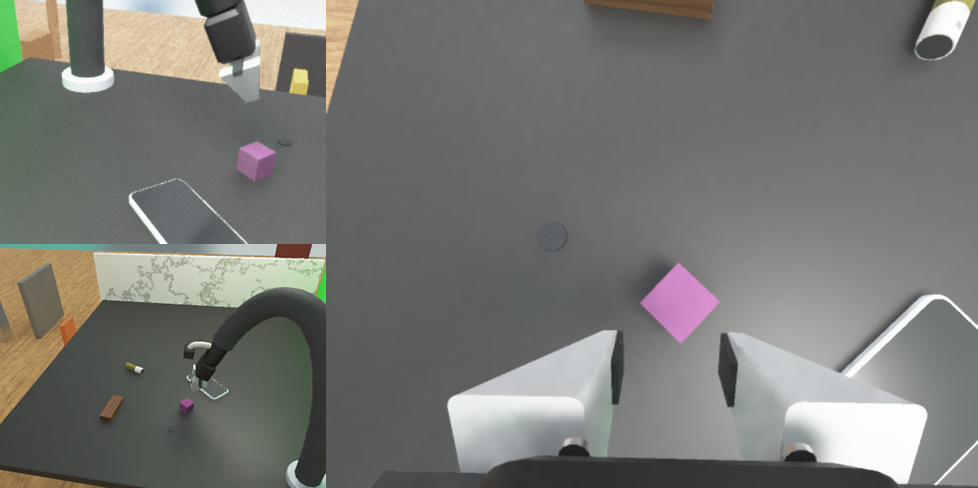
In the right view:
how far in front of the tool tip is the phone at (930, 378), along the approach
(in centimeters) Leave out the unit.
6.6

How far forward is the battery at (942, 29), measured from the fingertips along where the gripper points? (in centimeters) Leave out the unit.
14.5

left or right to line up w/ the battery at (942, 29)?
right

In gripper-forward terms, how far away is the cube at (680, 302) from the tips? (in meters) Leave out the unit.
0.069

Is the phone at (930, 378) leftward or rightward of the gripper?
right

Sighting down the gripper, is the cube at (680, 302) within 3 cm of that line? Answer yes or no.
yes

